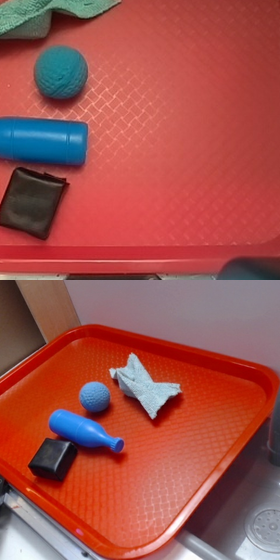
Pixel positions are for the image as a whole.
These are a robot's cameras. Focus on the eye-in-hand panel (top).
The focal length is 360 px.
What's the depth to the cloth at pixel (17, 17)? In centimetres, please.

26.9 centimetres

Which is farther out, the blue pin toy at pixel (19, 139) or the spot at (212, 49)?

the spot at (212, 49)

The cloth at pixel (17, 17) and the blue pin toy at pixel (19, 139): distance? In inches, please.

3.8 inches

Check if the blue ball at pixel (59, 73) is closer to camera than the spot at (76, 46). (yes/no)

yes

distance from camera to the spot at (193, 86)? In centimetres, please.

31.0 centimetres

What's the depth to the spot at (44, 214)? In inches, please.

10.0 inches

